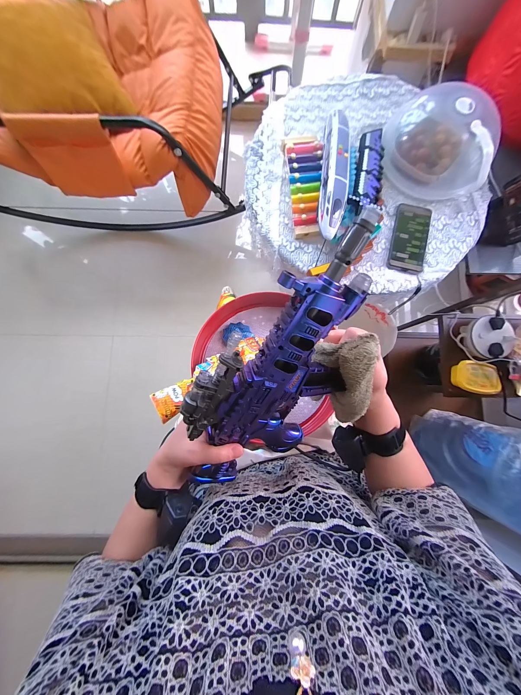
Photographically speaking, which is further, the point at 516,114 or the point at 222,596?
the point at 516,114

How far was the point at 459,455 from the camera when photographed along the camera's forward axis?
2.264ft

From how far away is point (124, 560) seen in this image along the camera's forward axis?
0.30 metres

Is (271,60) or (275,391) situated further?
(271,60)

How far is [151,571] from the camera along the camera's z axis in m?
0.26

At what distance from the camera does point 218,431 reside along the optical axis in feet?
0.88

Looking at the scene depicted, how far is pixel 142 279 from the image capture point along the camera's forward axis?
3.090 feet

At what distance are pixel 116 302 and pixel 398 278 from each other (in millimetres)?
1008

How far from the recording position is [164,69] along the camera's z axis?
26.10 inches

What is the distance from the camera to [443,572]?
209mm

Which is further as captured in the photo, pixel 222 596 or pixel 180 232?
pixel 180 232

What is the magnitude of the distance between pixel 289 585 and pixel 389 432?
208 mm

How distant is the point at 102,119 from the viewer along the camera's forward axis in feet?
1.92

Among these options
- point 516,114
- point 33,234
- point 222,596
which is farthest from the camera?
point 33,234

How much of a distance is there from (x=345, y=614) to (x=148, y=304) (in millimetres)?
1033

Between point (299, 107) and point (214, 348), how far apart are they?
0.58 metres

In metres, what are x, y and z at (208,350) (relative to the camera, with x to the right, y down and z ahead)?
(-0.119, 0.006, 0.550)

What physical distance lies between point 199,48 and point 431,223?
82.6 cm

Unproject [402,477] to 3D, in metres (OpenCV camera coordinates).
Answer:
(0.193, 0.177, 0.328)

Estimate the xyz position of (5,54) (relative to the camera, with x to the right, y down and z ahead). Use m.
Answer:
(-0.601, -0.690, 0.567)

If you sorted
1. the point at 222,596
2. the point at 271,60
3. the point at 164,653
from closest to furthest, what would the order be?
the point at 164,653 < the point at 222,596 < the point at 271,60

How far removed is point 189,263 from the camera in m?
1.00

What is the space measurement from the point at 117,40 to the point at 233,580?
49.31 inches
